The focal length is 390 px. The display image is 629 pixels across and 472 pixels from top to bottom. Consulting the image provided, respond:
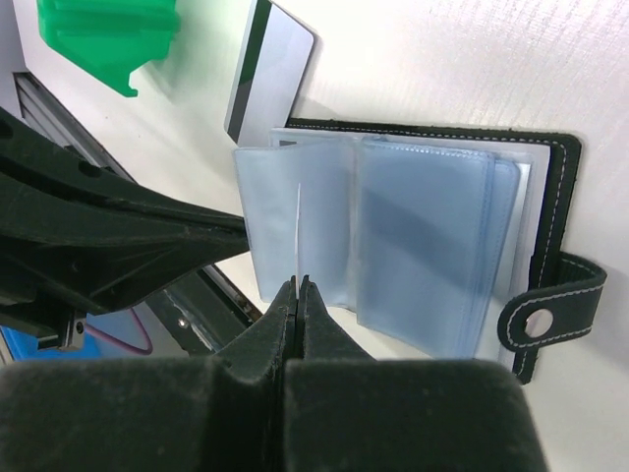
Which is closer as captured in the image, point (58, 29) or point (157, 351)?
point (58, 29)

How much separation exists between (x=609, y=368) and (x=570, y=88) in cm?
10.1

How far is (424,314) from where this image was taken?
176 millimetres

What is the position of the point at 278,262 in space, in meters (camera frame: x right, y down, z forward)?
(-0.020, 0.012, 0.199)

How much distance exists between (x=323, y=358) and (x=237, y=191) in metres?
0.209

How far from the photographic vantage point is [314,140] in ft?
0.647

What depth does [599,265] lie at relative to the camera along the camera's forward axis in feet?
0.432

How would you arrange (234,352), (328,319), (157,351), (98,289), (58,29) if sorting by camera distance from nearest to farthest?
(234,352)
(328,319)
(98,289)
(58,29)
(157,351)

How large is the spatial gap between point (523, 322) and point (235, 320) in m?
0.257

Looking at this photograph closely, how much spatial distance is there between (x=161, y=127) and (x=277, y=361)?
0.292 metres

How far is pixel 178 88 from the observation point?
0.922 feet

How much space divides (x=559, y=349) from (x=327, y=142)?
13.0 cm

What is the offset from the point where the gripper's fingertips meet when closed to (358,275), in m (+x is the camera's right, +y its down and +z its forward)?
(0.027, 0.000, 0.050)

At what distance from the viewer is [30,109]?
57.1 cm

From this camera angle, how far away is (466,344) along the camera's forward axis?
0.548ft

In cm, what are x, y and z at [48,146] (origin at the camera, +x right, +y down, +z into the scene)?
(-10.7, -3.7, 15.3)

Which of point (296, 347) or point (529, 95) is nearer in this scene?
point (296, 347)

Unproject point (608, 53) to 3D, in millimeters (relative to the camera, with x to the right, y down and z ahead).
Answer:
(87, -55, 114)

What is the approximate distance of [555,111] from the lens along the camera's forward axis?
0.127 metres

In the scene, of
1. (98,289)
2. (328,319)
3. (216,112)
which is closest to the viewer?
(328,319)

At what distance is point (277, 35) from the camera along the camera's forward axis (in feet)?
0.655

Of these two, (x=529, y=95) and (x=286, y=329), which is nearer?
(x=286, y=329)

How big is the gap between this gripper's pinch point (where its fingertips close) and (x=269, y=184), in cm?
5.8

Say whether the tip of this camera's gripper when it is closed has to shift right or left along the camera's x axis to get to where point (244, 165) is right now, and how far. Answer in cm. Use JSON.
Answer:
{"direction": "left", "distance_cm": 2.8}

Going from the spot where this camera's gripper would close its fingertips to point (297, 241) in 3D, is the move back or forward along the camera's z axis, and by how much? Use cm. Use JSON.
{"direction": "forward", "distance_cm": 3.3}

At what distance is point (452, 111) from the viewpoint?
151mm

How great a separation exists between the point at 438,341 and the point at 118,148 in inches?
14.30
